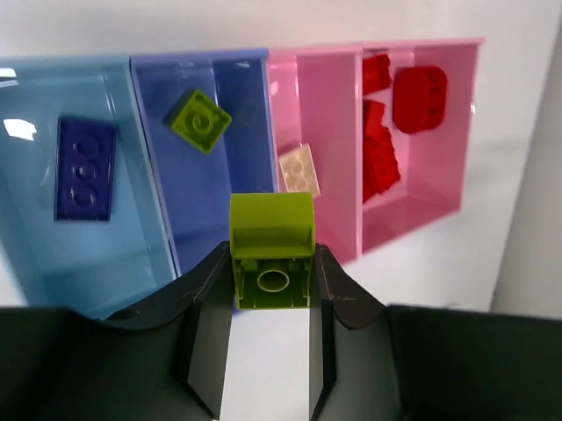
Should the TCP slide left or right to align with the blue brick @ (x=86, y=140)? left
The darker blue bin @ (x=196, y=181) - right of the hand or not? No
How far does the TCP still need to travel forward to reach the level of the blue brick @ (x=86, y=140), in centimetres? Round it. 9
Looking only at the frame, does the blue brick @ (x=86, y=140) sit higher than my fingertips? Yes
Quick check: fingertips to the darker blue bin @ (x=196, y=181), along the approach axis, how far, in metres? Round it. 0.11
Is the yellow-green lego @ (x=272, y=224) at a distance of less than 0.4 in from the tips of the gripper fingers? No
